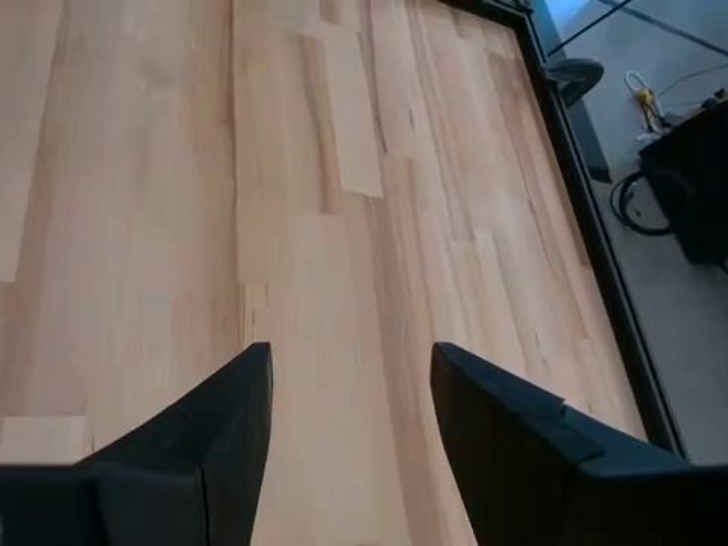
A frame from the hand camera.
1. How far does the camera sit from the spot at pixel <38, 179>?
a) 184 mm
b) 68 mm
c) 301 mm
d) 112 mm
c)
2. Guess how far the spot at pixel <564, 305> is from the lens.
a) 508 mm
b) 798 mm
c) 323 mm
a)
3. If I'm looking through this camera, how far away is the spot at pixel <712, 276>?
a) 794 mm
b) 458 mm
c) 2387 mm
d) 1377 mm
c)
4. Report the point-to-point distance between the spot at pixel <390, 214> and the spot at pixel <712, 276>.
a) 17313 mm
b) 2491 mm
c) 4754 mm
d) 9072 mm
b)
